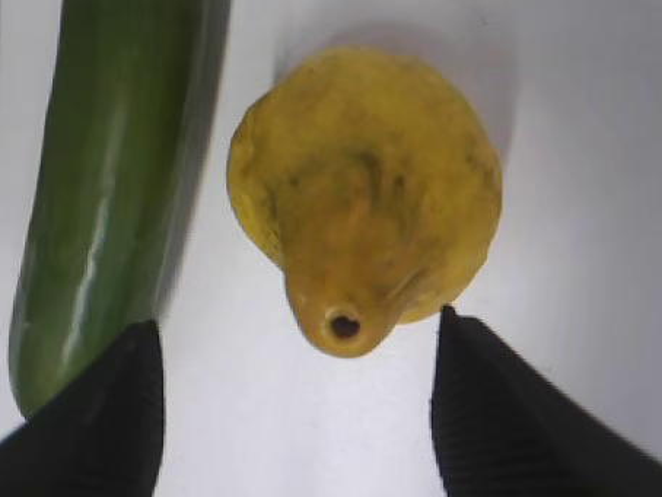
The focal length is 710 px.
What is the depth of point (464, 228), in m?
0.17
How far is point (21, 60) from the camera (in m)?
0.24
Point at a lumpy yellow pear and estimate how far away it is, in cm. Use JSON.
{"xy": [365, 179], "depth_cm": 15.5}
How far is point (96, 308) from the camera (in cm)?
20.7
